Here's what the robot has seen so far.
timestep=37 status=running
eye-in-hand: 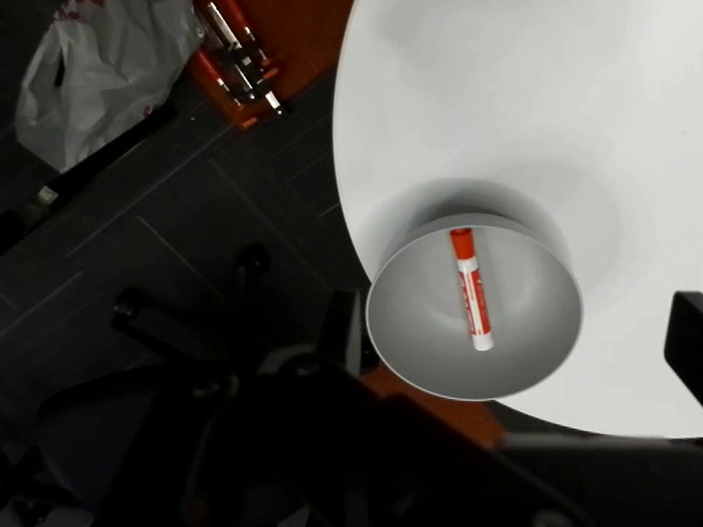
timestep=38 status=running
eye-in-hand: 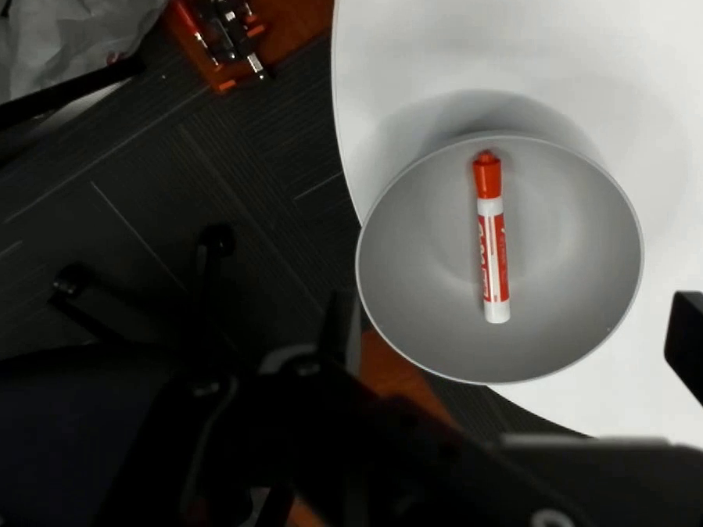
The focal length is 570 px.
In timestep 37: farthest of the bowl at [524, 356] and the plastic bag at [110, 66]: The plastic bag.
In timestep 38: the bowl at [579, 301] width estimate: 173 millimeters.
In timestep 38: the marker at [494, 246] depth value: 388 millimeters.
